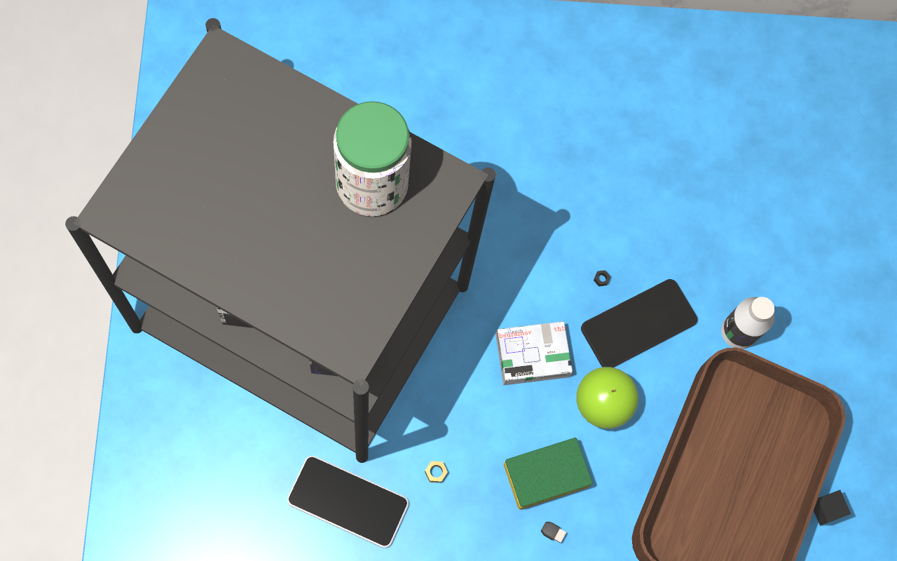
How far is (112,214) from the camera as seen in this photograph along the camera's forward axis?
1.402 m

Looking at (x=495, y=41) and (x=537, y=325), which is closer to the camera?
(x=537, y=325)

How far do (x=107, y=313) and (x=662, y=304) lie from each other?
44.37 inches

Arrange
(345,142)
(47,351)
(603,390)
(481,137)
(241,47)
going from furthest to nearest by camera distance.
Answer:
(47,351)
(481,137)
(603,390)
(241,47)
(345,142)

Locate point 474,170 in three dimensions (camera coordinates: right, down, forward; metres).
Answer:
(0.028, -0.119, 1.441)

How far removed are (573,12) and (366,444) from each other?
73.7 cm

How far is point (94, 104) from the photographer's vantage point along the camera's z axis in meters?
2.597

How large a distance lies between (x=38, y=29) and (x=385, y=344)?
5.147 ft

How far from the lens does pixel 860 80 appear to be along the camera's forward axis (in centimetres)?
196.0

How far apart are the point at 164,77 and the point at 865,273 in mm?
1025

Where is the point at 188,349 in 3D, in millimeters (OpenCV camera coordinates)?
(-345, 91, 1771)

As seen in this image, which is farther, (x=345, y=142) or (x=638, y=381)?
(x=638, y=381)

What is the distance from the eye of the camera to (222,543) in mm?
1707

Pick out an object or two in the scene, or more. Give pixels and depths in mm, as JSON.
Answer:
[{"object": "phone", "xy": [347, 501], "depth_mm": 1724}, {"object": "nut", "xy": [605, 275], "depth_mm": 1840}]

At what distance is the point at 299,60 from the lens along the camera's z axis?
1917 millimetres

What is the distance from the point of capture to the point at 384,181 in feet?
4.338

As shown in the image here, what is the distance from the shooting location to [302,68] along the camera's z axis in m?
1.914

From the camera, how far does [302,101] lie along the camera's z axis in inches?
57.20
